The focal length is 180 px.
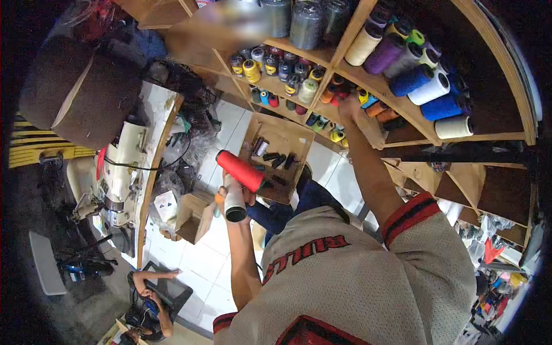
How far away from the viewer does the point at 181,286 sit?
1.313 metres

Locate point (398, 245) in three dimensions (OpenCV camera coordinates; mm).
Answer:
(155, 89, 180)

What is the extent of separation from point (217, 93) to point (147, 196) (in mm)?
959

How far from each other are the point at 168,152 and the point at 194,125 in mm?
283

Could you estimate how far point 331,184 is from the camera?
4.263ft

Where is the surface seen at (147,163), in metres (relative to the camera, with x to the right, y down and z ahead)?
(-0.551, -0.054, 0.580)

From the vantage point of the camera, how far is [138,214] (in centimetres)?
62.2

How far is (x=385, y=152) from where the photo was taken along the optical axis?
0.640 meters

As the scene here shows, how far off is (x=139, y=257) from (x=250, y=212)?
865 millimetres

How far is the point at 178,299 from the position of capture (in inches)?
47.99

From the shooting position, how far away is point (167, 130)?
59.3 centimetres

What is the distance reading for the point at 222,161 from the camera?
34.8 cm

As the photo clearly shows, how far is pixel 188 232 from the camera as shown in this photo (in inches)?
45.72

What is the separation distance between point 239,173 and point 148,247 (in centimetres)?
189.8

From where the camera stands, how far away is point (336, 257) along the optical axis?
0.213 m

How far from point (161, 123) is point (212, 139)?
69.0cm

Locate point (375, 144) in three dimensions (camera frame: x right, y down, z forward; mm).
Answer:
(392, -134, 640)
